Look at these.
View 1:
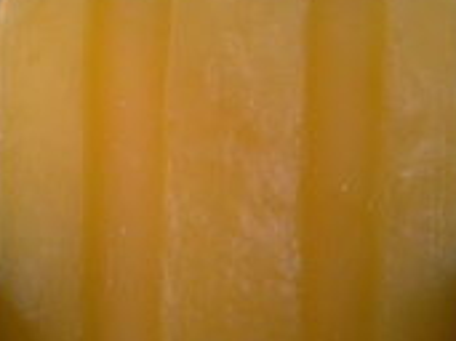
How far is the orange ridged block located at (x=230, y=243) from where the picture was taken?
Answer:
About 7.6 centimetres from the camera.
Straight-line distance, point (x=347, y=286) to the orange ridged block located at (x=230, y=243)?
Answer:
My estimate is 1.7 centimetres.
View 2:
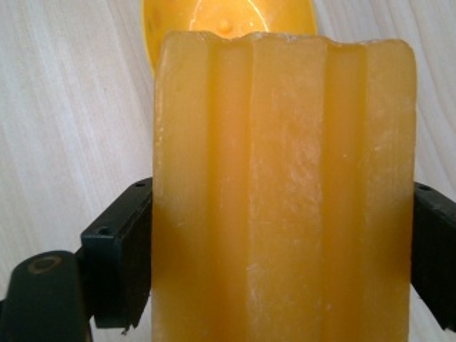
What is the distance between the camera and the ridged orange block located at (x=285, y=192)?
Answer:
Roughly 7.6 centimetres.
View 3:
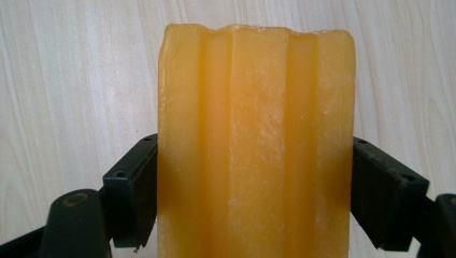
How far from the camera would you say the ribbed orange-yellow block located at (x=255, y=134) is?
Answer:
It's 7.7 centimetres away.
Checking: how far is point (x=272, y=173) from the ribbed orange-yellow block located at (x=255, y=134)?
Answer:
Estimated: 1.4 centimetres.
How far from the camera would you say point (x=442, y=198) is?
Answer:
Looks like 6.1 centimetres.
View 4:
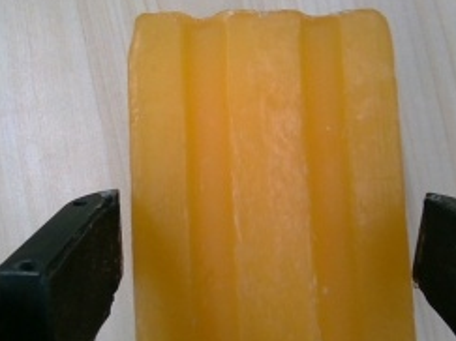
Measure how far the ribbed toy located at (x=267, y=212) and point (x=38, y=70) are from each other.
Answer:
Approximately 14.0 centimetres.
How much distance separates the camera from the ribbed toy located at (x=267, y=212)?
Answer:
Its depth is about 10.1 centimetres.
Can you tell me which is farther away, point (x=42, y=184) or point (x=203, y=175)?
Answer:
It would be point (x=42, y=184).
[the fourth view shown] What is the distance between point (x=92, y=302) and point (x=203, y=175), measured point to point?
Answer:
Around 4.0 centimetres, point to point.
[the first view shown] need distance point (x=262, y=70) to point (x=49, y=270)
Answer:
Looks like 3.9 centimetres.
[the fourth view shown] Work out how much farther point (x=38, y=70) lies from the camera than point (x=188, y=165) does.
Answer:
I'd say 8.2 centimetres.
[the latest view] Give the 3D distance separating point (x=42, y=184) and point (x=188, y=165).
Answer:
Roughly 10.7 centimetres in a straight line.
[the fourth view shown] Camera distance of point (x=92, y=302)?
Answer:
Close to 7.9 centimetres.
